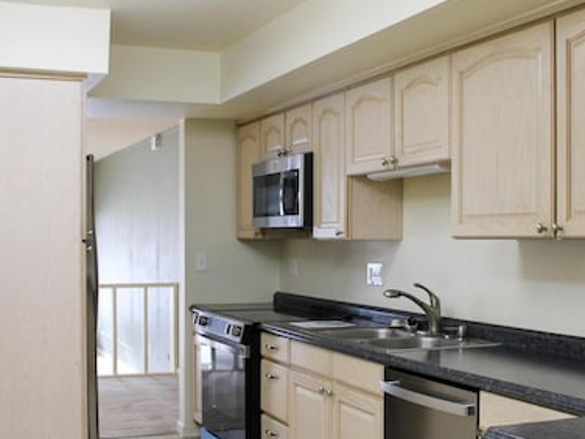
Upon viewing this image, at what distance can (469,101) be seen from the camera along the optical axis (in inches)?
129

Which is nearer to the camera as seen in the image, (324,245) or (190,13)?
(190,13)

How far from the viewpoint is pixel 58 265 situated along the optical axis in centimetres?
402

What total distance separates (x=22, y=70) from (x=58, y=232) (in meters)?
0.76

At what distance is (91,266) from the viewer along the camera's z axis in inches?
180

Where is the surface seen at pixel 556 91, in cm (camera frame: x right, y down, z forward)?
(87, -43, 286)

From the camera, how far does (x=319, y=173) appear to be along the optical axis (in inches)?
180

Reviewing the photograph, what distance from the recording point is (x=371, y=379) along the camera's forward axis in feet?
11.0

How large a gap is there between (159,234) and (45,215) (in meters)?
5.14

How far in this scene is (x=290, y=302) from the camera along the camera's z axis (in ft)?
18.2

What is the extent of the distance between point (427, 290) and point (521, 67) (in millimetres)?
1111

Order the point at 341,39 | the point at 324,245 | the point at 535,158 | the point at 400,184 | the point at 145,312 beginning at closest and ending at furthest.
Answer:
the point at 535,158
the point at 341,39
the point at 400,184
the point at 324,245
the point at 145,312

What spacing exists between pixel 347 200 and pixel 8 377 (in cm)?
179

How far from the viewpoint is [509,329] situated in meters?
3.46

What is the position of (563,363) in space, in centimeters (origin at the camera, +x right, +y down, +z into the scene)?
(92, 49, 294)

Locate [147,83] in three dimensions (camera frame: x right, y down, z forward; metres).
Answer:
(-0.83, -0.77, 4.94)

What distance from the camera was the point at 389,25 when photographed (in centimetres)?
322

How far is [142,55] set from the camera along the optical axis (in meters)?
4.94

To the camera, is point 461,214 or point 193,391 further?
point 193,391

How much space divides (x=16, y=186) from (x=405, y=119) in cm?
179

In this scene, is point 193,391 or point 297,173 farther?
point 193,391

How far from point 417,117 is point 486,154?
0.54 metres

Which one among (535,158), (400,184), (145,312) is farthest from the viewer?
(145,312)
